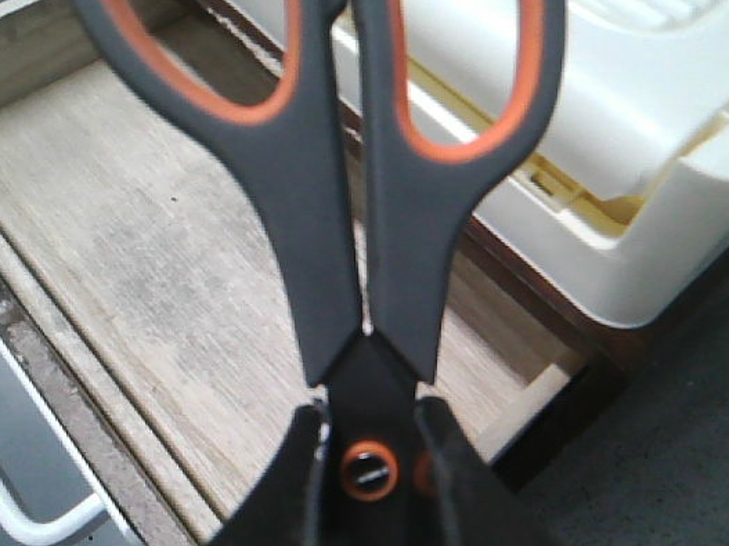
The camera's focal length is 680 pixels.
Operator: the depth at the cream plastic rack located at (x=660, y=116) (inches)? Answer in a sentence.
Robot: The cream plastic rack located at (x=660, y=116) is at a depth of 7.1 inches.
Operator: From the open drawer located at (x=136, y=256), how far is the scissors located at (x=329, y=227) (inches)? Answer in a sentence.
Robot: From the open drawer located at (x=136, y=256) to the scissors located at (x=329, y=227) it is 9.4 inches.
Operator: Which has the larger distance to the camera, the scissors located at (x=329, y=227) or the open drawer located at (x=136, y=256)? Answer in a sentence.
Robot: Between the open drawer located at (x=136, y=256) and the scissors located at (x=329, y=227), the one that lies farther from the camera is the open drawer.
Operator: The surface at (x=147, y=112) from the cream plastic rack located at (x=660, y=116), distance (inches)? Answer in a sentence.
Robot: A straight line from the surface at (x=147, y=112) to the cream plastic rack located at (x=660, y=116) would be 10.8 inches long.
